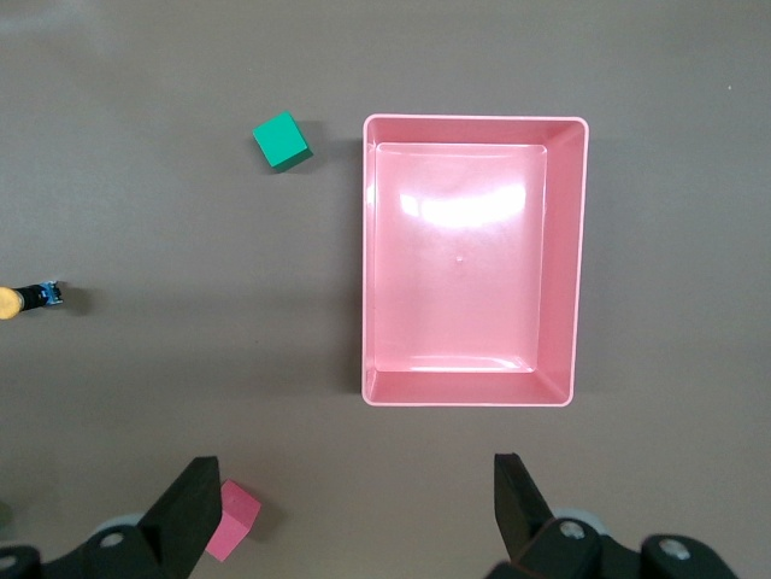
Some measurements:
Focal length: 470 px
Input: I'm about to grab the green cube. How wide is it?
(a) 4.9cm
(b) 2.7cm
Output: (a)
